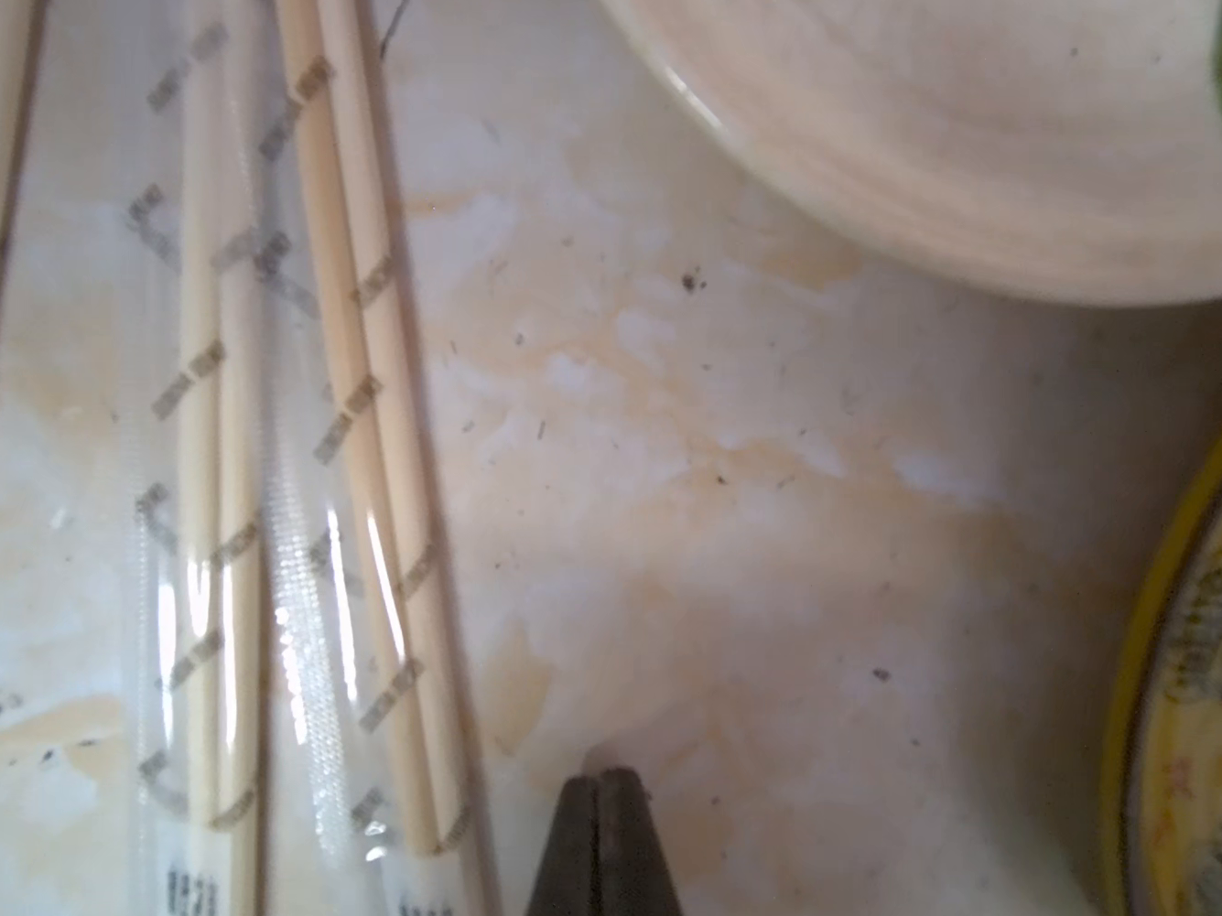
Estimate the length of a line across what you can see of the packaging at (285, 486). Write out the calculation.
Actual size ≈ 4.3 cm
Edges: (133, 490), (426, 483)
Size in the image = √((426 − 133)² + (490 − 483)²) = 293 px
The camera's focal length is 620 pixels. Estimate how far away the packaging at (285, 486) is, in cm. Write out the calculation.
Distance = focal length × actual size ÷ size in the image = 620 × 4.3 ÷ 293 = 9.1 cm
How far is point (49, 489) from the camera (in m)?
0.09
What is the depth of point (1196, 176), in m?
0.08
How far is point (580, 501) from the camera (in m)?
0.10
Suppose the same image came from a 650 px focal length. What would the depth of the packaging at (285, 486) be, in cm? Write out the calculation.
Distance = focal length × actual size ÷ size in the image = 650 × 4.3 ÷ 293 = 9.5 cm
